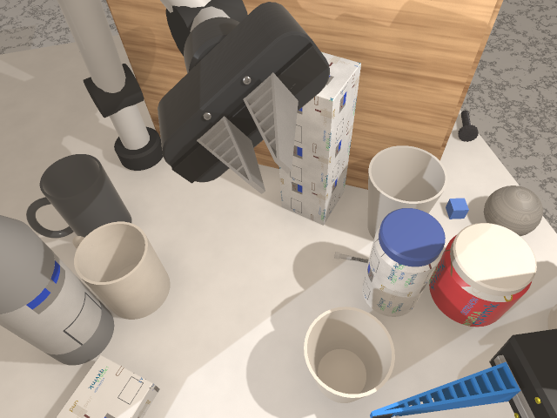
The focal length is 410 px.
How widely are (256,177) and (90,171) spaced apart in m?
0.392

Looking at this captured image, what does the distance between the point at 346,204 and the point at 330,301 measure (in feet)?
0.504

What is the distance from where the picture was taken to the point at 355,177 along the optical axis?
59.3 cm

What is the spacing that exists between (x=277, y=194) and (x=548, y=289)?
1.211 feet

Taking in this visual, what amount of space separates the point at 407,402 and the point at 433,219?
17.0cm

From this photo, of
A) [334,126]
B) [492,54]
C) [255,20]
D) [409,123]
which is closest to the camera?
[255,20]

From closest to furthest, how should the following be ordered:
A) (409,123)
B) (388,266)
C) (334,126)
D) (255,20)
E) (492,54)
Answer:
(255,20) → (388,266) → (334,126) → (409,123) → (492,54)

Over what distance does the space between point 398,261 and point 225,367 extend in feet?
0.748

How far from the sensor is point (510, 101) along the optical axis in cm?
190.0

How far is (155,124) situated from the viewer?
657mm

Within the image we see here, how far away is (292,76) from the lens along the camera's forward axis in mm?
252

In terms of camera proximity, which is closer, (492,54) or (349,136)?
(349,136)

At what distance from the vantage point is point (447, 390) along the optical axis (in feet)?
1.155

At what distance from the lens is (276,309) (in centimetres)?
50.1

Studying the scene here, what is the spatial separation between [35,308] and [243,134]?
10.13 inches

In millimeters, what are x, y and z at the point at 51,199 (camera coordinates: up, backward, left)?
(11, -481, 267)

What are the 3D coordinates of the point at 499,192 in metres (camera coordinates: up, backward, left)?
(0.022, -0.524, -0.282)

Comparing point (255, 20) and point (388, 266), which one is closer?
point (255, 20)

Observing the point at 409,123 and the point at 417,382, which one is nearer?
the point at 417,382

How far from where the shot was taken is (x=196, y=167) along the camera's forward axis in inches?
10.97

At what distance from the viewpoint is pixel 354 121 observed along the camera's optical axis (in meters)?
0.514

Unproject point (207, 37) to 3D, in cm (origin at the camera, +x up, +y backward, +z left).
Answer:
(12.4, -29.5, 5.1)

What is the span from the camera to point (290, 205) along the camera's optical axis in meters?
0.576
